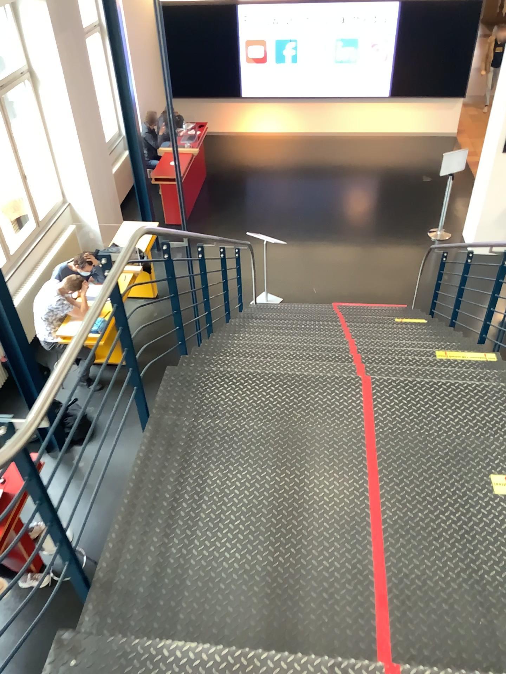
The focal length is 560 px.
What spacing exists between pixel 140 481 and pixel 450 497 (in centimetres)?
140

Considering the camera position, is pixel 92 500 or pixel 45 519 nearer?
pixel 45 519

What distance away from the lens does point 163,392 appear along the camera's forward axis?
3.11 m

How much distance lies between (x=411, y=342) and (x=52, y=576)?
3026 mm

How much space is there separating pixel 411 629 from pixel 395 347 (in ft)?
7.24

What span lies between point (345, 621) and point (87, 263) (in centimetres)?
172

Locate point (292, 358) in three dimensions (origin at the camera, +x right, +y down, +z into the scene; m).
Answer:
(0.25, 0.17, 3.44)

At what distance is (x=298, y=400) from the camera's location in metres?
2.97

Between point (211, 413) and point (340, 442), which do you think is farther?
point (211, 413)

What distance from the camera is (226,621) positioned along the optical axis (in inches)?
80.6

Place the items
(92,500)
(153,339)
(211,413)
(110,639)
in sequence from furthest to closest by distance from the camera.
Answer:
(153,339), (211,413), (92,500), (110,639)

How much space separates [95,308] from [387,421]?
1.59 meters

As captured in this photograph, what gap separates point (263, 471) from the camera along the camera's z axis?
262cm

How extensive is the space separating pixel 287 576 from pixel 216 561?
0.30 meters

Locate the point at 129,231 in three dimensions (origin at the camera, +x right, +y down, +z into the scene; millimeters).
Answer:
(-548, -438, 2492)

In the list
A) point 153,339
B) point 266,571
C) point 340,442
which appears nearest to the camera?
point 266,571

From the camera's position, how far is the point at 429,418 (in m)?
2.83

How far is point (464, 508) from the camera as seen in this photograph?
95.1 inches

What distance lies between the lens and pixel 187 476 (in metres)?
2.61

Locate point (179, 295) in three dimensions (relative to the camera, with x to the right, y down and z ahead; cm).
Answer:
(-48, -23, 369)

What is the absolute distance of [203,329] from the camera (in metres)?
4.38

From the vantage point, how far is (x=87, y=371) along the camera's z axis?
2260mm
